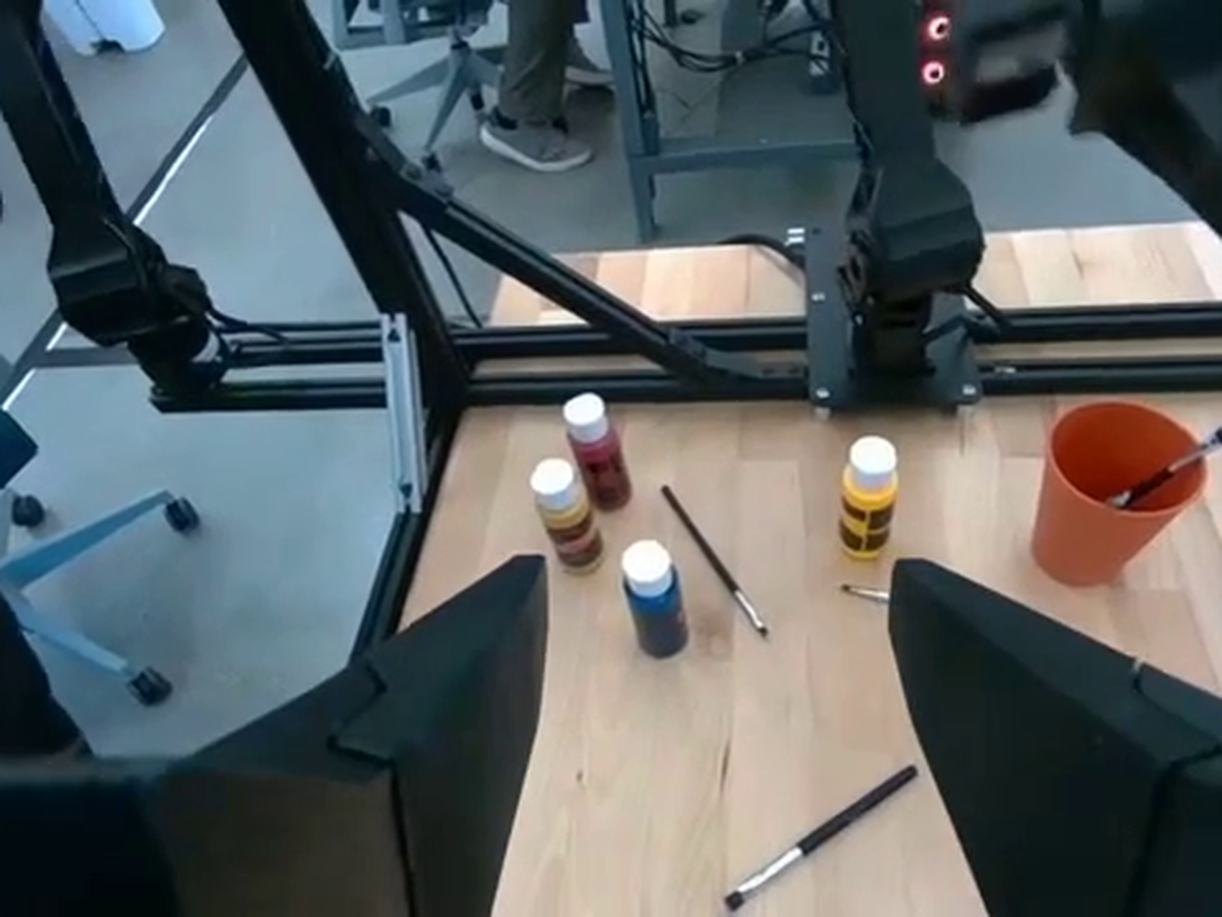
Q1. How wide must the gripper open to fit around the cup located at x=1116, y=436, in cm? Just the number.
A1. 7.8

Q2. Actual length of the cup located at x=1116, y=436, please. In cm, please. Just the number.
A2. 11.1

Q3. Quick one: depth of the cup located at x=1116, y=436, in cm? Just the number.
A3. 49.1

